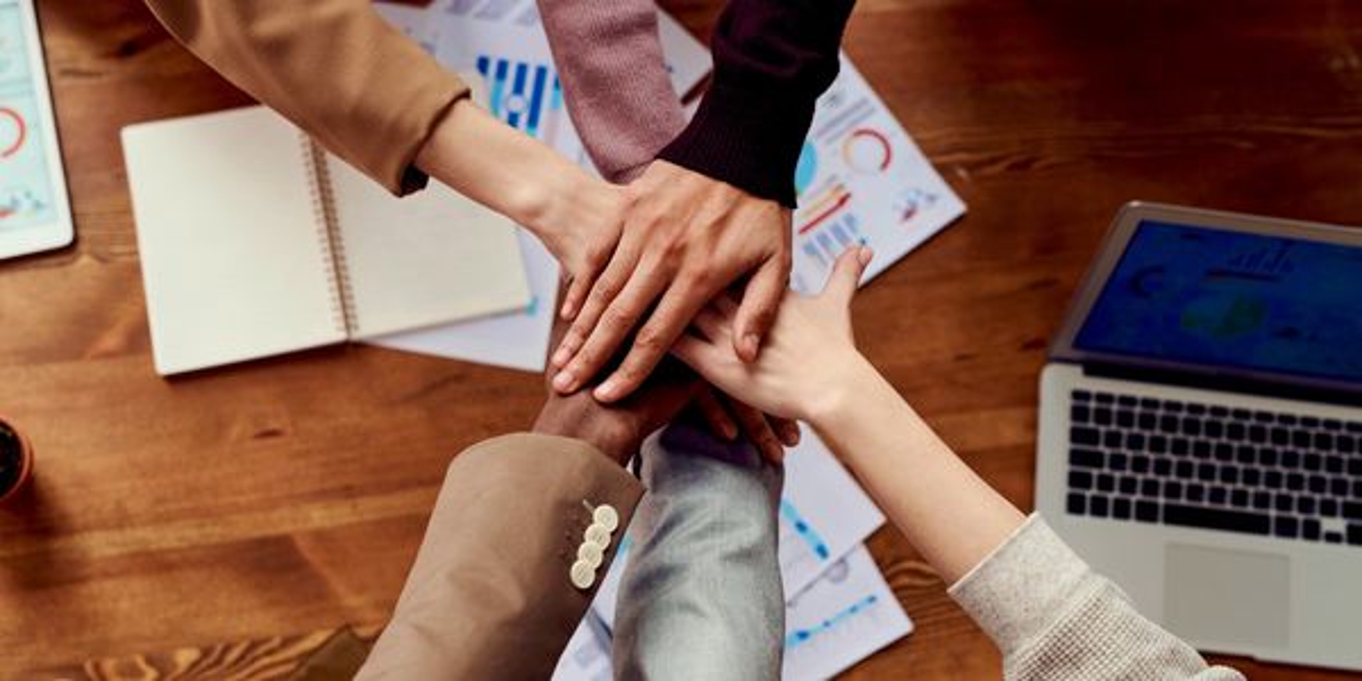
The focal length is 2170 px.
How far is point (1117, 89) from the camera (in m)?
1.604
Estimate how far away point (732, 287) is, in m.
1.468
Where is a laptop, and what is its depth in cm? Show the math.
Pixel: (1217, 430)
Endpoints: (1181, 207), (1254, 657)
Size in the image = √((1254 − 1181)² + (657 − 207)²) = 456 px
True size ≈ 31.7 cm
Distance from the camera = focal length × true size / size in the image = 2170 × 31.7 / 456 = 150.9 cm
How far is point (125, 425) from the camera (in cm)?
153.4
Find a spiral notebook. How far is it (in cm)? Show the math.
Pixel: (296, 244)
Endpoints: (137, 216), (527, 284)
Size in the image = √((527 − 137)² + (284 − 216)²) = 396 px
True size ≈ 28.3 cm
Distance from the camera = focal length × true size / size in the image = 2170 × 28.3 / 396 = 155.1 cm
